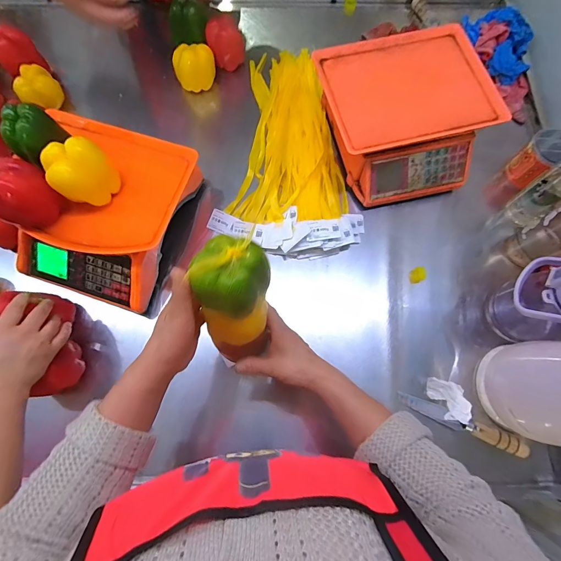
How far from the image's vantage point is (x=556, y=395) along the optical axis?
450mm

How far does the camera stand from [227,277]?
12.65 inches

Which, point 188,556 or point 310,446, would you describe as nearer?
point 188,556

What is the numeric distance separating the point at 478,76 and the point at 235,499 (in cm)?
78.0

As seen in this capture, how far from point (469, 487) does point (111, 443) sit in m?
0.367

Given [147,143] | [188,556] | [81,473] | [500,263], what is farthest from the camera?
[500,263]

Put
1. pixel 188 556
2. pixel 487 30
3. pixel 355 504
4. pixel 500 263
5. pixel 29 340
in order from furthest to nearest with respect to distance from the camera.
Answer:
pixel 487 30, pixel 500 263, pixel 29 340, pixel 355 504, pixel 188 556

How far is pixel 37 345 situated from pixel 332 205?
53.7 cm

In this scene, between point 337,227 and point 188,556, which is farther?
point 337,227

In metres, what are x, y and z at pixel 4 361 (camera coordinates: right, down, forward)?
(-0.362, 0.105, 0.419)

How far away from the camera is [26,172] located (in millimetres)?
456

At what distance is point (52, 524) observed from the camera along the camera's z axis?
0.965 ft

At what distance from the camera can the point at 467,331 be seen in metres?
0.661

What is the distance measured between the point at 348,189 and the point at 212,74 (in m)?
0.401

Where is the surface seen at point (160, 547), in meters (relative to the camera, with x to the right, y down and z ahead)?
(-0.078, 0.174, 0.209)

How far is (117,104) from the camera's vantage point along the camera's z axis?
2.889ft

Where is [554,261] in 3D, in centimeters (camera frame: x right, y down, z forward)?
(41.6, -2.9, 48.6)

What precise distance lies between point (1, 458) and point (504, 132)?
1110mm

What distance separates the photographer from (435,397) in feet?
1.771

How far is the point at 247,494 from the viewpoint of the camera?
9.55 inches

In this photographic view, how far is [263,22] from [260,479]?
0.958 metres

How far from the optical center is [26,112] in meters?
0.448

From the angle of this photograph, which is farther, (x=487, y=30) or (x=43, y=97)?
(x=487, y=30)
